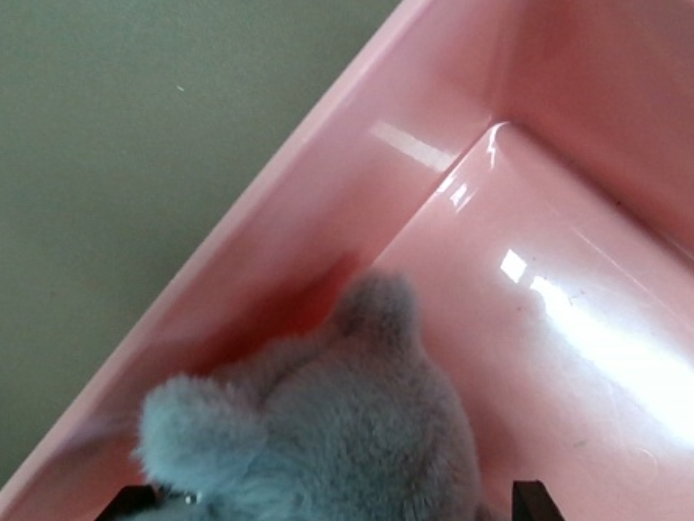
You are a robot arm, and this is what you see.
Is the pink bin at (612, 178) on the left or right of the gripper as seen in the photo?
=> Easy: right.
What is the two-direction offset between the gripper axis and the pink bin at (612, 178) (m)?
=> The gripper should go 0.085 m right and 0.087 m up.
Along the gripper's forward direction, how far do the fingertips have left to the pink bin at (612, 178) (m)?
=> That'd be 0.034 m.
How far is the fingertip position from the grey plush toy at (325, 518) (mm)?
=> roughly 36 mm
